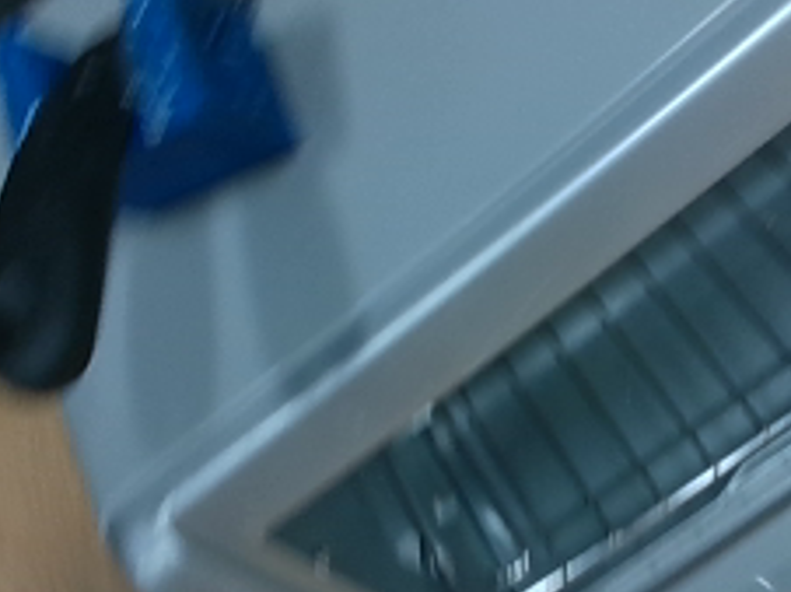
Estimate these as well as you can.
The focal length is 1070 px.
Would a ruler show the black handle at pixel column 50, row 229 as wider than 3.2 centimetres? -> No
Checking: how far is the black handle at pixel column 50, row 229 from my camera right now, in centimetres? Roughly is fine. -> 19 centimetres
